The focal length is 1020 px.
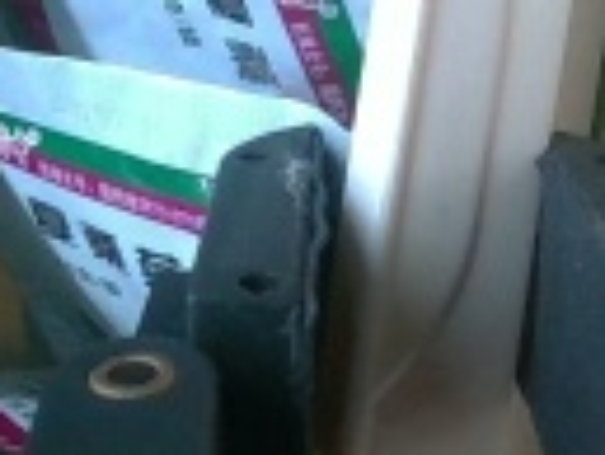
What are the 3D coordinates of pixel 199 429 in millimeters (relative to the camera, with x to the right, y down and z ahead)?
(-7, 13, 67)

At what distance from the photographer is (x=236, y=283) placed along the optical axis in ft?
0.25

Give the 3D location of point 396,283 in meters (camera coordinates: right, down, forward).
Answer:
(0.008, 0.005, 0.090)

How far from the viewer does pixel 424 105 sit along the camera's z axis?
0.291 feet

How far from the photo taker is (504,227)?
0.09m

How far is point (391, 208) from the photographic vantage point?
0.292 ft

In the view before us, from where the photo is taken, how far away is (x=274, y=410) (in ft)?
0.25

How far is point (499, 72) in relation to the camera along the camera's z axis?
92mm

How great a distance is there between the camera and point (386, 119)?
0.293 feet

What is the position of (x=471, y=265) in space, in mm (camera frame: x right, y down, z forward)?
(15, 3, 93)

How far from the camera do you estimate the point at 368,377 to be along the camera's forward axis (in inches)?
3.56

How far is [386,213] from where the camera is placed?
89mm
